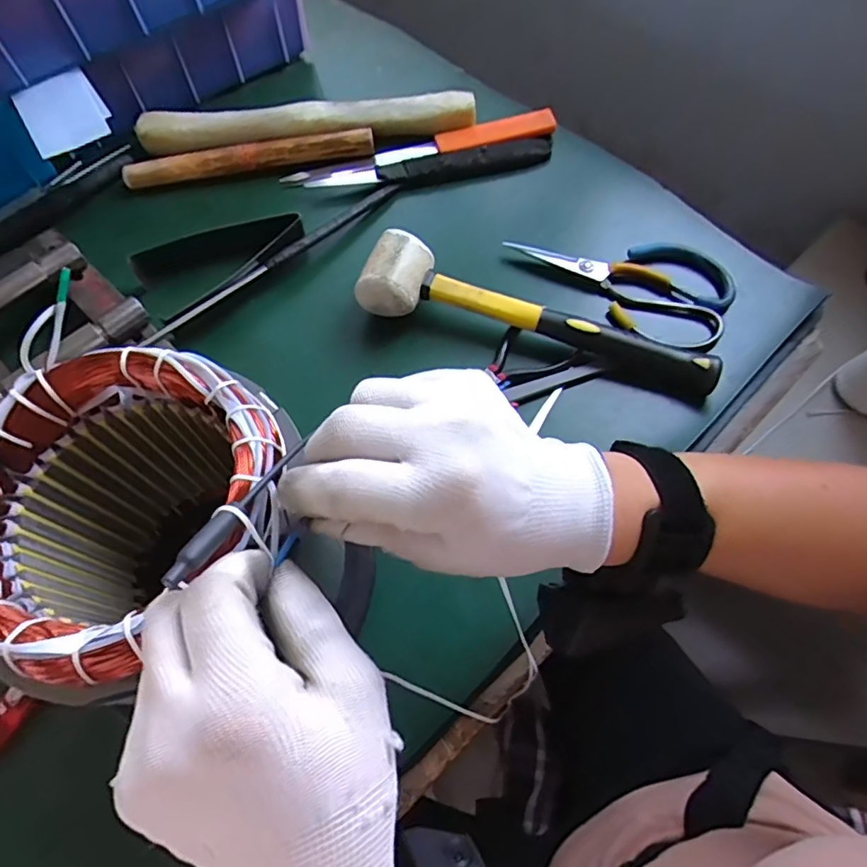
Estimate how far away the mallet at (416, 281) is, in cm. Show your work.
Edge pixels: (365, 263), (703, 399)
Actual span ≈ 28.4 cm
Span in pixels = √((703 − 365)² + (399 − 263)²) = 364 px
Focal length ≈ 560 px
Distance = focal length × actual span / span in pixels = 560 × 28.4 / 364 = 43.7 cm
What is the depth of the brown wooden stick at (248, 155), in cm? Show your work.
Edge pixels: (121, 177), (373, 141)
Actual span ≈ 24.5 cm
Span in pixels = √((373 − 121)² + (177 − 141)²) = 255 px
Distance = focal length × actual span / span in pixels = 560 × 24.5 / 255 = 53.8 cm
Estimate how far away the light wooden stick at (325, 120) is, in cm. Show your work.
Edge pixels: (135, 134), (476, 111)
Actual span ≈ 33.1 cm
Span in pixels = √((476 − 135)² + (134 − 111)²) = 342 px
Distance = focal length × actual span / span in pixels = 560 × 33.1 / 342 = 54.2 cm
